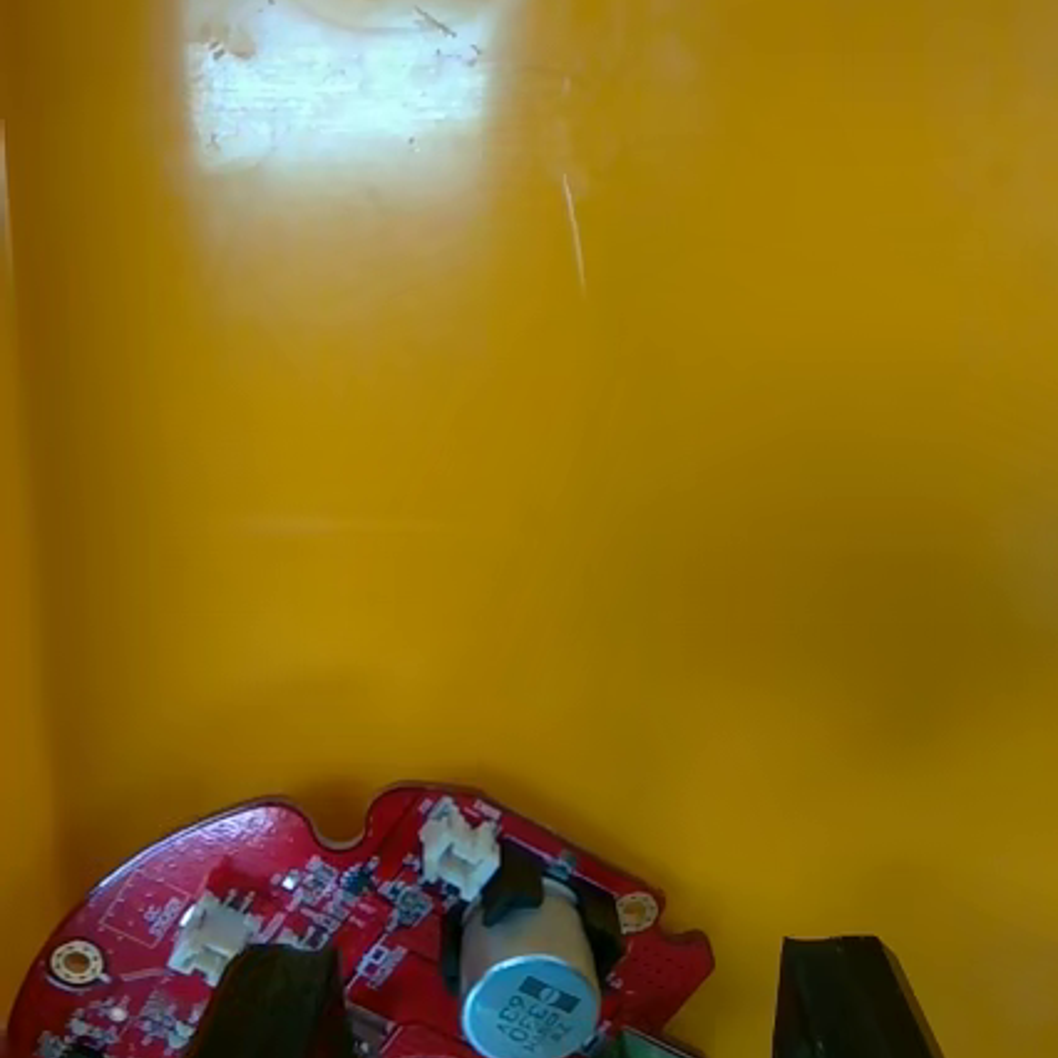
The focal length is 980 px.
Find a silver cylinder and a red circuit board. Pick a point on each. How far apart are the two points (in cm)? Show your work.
Silver cylinder: pixel (527, 989), depth ≈ 10.5 cm
Red circuit board: pixel (386, 932), depth ≈ 11.9 cm
Gap in the image plane ≈ 1.8 cm
Depth gap = 11.9 - 10.5 = 1.4 cm
Straight-line distance = √(gap in the image plane² + depth gap²) = √(1.8² + 1.4²) = 2.3 cm
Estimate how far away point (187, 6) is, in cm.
11.2
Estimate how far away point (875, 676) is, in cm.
12.6
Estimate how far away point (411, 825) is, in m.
0.12
